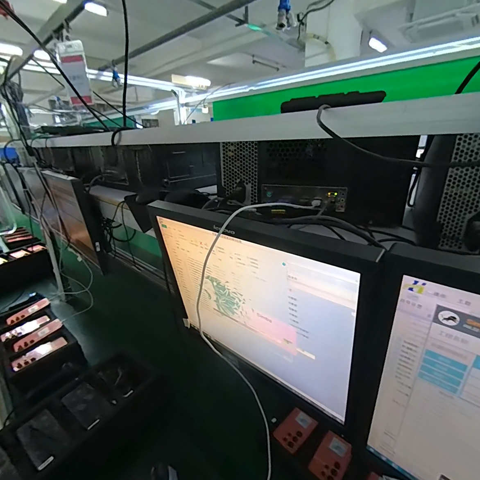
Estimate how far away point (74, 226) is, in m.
0.91
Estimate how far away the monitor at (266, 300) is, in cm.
40.4
